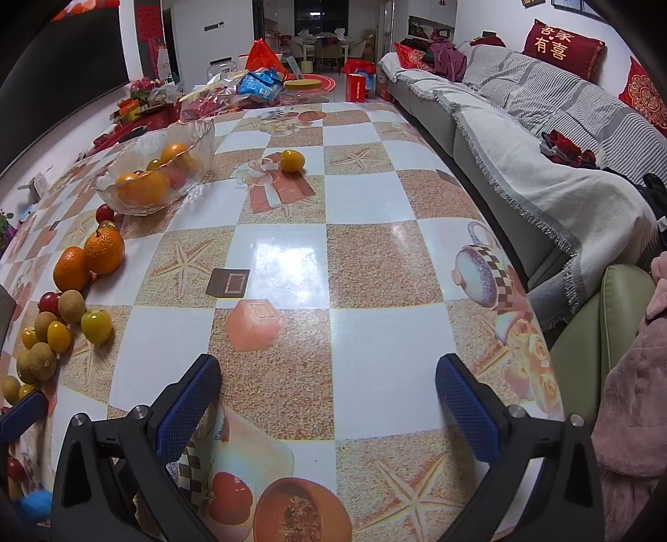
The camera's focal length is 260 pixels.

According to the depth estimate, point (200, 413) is 82 millimeters from the camera.
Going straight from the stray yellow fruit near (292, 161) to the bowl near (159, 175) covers 113 millimeters.
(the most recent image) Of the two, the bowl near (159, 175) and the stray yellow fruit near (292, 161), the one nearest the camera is the bowl.
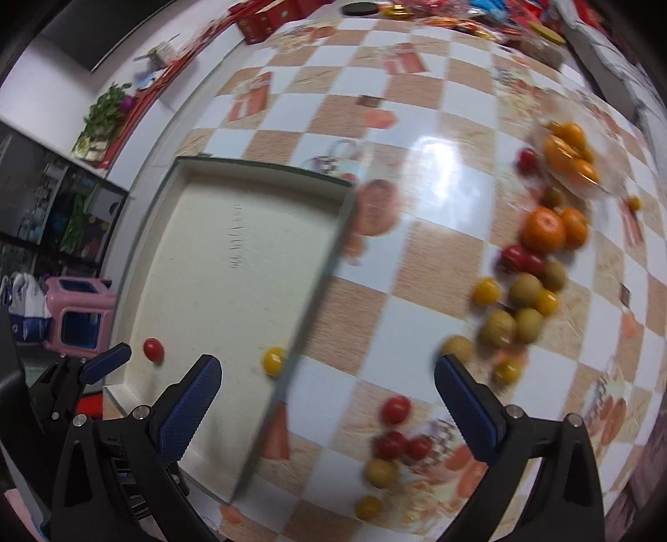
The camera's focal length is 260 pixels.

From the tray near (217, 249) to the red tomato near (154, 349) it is 120 millimeters.
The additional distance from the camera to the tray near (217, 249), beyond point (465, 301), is 52 millimeters.
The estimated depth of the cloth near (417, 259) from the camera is 186 millimeters.
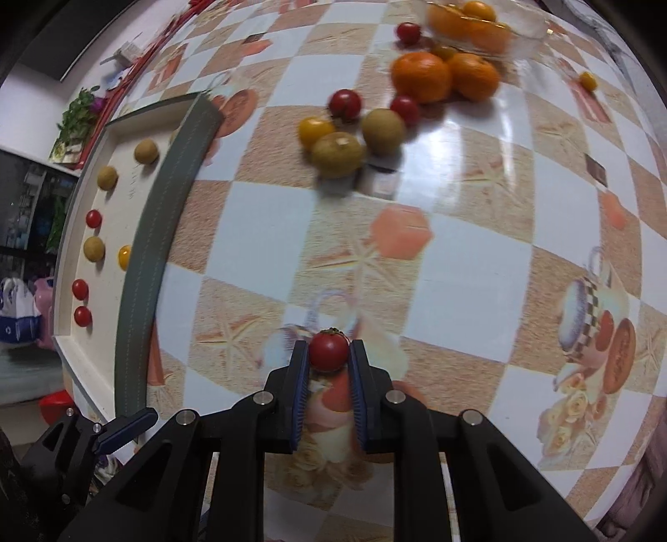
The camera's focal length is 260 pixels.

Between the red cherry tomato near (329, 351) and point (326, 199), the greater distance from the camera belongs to point (326, 199).
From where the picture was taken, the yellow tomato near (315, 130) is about 125 millimeters away.
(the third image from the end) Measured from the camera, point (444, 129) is 1089 millimeters away.
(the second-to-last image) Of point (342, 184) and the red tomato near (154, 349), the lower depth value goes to point (342, 184).
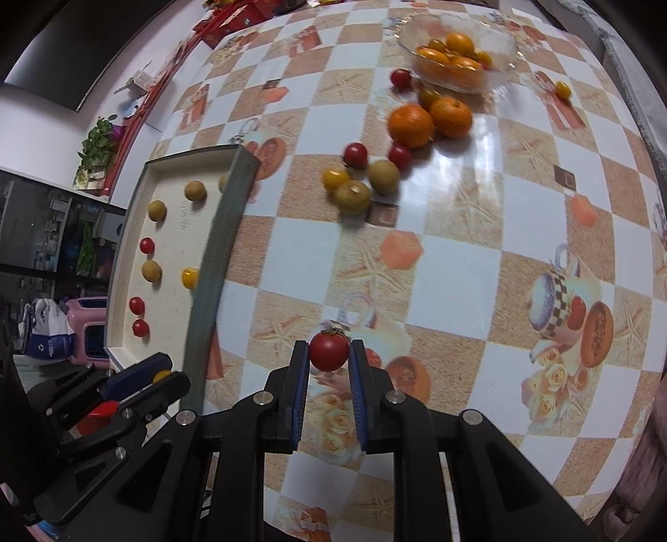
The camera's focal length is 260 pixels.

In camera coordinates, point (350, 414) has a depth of 182 millimeters.
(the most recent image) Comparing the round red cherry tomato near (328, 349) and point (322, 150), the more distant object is point (322, 150).
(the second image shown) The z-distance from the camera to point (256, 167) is 201 millimeters.
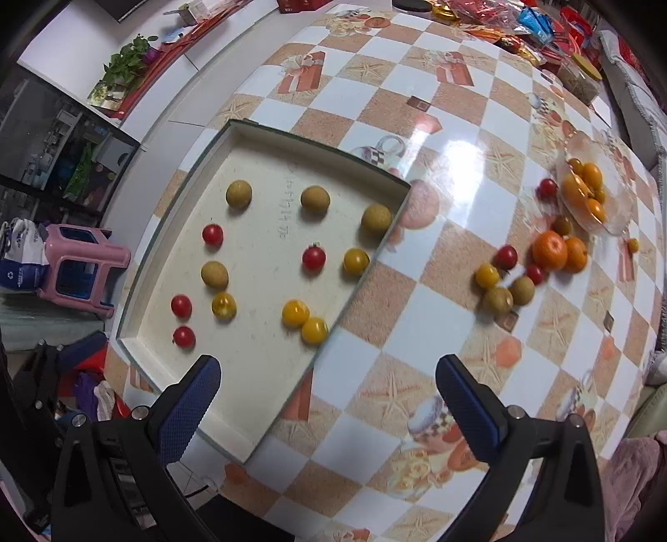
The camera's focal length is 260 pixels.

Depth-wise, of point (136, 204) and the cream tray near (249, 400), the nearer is the cream tray near (249, 400).
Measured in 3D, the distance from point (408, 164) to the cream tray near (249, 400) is 278 millimeters.
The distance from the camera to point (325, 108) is 246 millimeters.
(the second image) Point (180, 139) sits 1119 millimeters from the camera.
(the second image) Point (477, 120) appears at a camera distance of 190 millimeters.
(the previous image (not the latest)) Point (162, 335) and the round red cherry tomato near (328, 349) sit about 250 millimeters from each other.
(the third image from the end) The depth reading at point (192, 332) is 156 millimeters.
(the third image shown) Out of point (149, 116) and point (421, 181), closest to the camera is point (421, 181).
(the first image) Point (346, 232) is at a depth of 163 millimeters.
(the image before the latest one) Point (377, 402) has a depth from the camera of 79 millimeters.
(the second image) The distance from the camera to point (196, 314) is 218 millimeters.
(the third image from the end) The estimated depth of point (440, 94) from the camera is 109 millimeters.
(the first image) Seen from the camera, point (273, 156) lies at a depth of 233 millimeters.
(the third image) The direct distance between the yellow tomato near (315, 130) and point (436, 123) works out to 75 millimeters.
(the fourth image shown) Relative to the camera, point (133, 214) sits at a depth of 287 millimeters.
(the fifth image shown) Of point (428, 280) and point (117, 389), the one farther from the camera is point (117, 389).
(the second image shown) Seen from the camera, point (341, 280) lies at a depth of 197 millimeters.
